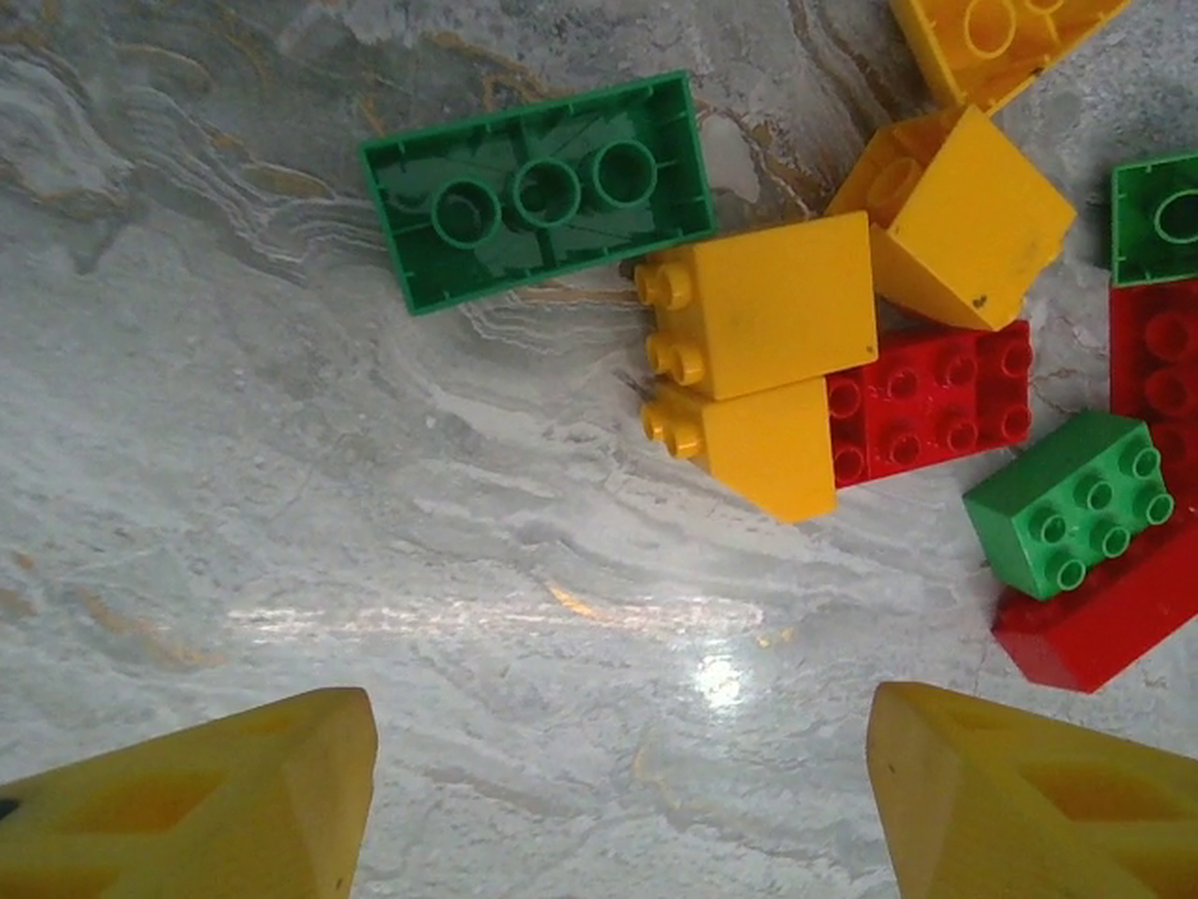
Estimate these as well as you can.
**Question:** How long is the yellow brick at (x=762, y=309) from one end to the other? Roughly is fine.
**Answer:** 2 in

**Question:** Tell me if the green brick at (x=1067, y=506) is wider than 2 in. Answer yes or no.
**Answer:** no

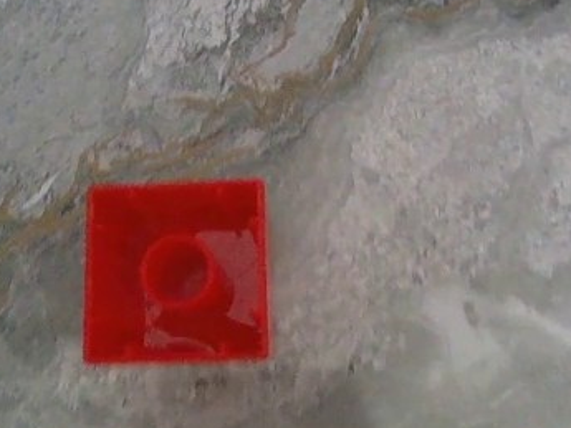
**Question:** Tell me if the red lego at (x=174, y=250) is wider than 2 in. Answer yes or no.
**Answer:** no

